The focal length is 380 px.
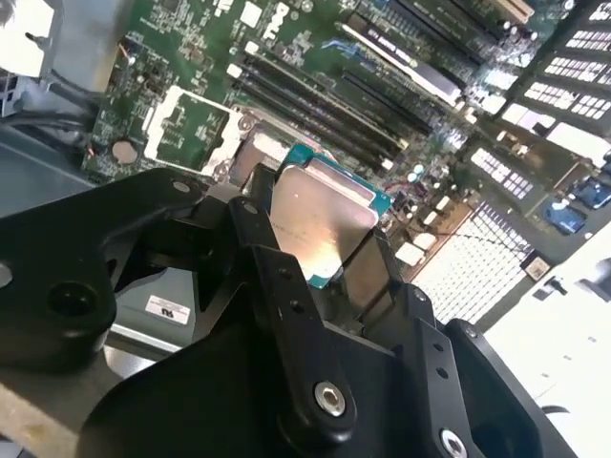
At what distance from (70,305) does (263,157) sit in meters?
0.27

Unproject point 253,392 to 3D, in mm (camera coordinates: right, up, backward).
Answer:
(-9, -29, -67)

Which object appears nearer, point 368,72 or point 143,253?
point 143,253

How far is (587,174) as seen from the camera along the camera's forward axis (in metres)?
0.23

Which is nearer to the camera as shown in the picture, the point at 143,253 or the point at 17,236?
the point at 17,236

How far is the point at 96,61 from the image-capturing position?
30.0 centimetres

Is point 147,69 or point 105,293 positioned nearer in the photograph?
point 105,293

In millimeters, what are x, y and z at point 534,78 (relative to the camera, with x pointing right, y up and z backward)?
(182, 119, -296)

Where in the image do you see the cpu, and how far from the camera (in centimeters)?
(320,228), 14.6 centimeters

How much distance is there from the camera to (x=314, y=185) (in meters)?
0.14

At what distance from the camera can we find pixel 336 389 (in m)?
0.06

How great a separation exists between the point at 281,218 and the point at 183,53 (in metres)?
0.21

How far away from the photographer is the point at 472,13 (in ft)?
0.90

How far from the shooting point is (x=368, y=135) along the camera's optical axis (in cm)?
31.6

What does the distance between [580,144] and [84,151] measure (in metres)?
0.38

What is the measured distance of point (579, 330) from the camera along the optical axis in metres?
0.48

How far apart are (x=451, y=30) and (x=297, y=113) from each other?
13.2cm

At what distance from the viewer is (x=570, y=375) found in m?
0.53
